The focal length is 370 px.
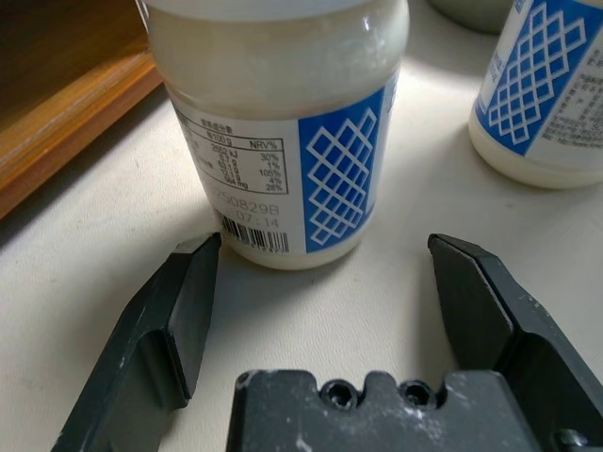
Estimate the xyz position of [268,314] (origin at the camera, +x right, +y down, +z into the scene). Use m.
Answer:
(-0.010, 0.026, 0.109)

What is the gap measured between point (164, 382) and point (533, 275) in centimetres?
10.8

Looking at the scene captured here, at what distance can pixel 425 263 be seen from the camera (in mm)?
116

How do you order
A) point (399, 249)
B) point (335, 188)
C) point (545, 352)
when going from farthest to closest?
point (399, 249), point (335, 188), point (545, 352)

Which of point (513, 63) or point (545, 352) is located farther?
point (513, 63)

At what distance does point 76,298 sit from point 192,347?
5.8cm

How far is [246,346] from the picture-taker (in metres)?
0.104

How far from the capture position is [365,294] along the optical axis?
112mm

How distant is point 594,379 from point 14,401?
0.132 meters

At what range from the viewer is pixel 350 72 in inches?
2.81

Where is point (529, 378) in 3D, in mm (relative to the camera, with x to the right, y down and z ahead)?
(43, 29, 69)

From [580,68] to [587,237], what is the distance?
5.4 cm

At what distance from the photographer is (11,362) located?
0.339ft

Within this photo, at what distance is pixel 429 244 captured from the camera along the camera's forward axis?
0.115m

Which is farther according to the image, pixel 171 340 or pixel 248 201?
pixel 248 201

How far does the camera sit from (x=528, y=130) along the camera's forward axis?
118 millimetres

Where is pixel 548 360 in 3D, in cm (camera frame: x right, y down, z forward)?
(4.4, 2.4, 6.5)

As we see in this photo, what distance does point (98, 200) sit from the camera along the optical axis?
14.1cm

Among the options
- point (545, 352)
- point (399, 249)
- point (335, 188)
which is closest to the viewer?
point (545, 352)

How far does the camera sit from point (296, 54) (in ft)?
0.217

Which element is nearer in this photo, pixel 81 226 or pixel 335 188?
pixel 335 188

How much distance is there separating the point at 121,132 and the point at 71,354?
0.102 meters

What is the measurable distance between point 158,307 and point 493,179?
0.121m
